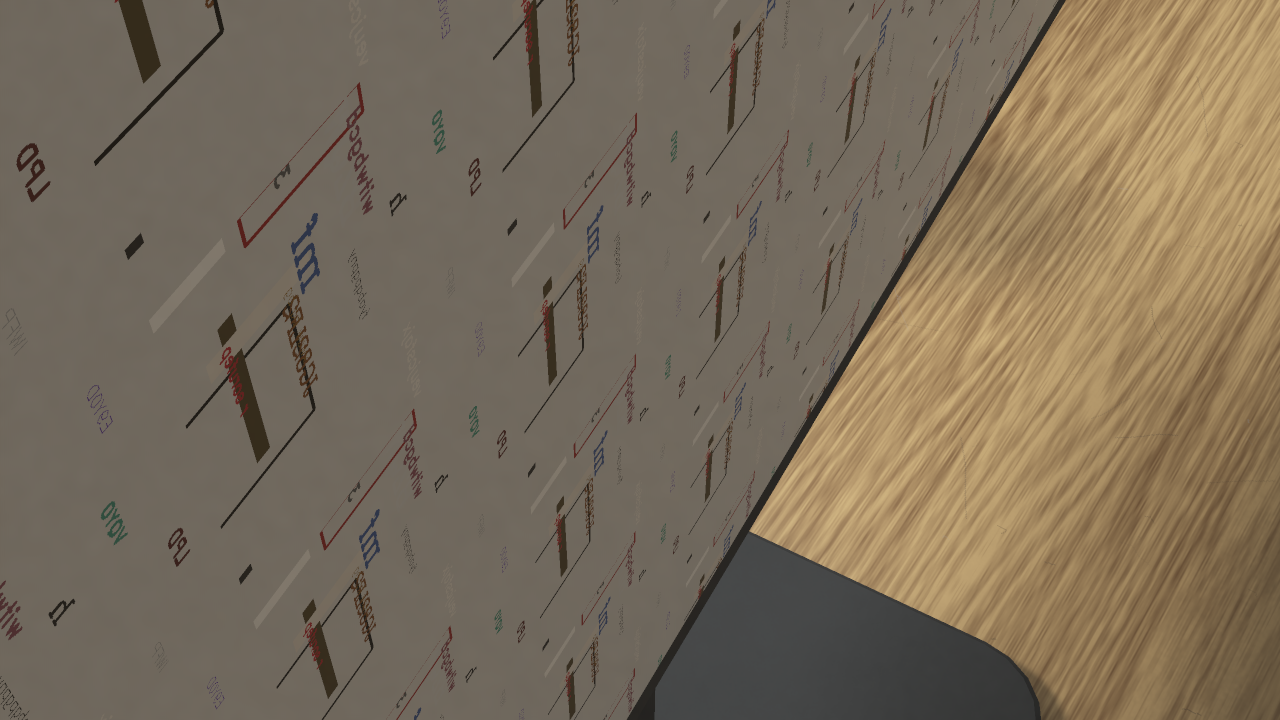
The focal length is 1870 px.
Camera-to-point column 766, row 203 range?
Point column 766, row 203 has a depth from the camera of 34.1 cm.
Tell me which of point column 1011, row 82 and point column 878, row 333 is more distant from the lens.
From the camera's viewpoint, the farther of point column 1011, row 82 and point column 878, row 333 is point column 878, row 333.
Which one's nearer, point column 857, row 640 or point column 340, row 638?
Point column 857, row 640 and point column 340, row 638 differ in depth, and the closer of them is point column 340, row 638.
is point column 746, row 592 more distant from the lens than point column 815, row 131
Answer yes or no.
yes
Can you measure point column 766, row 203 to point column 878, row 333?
Measured point to point, point column 766, row 203 and point column 878, row 333 are 28.2 cm apart.
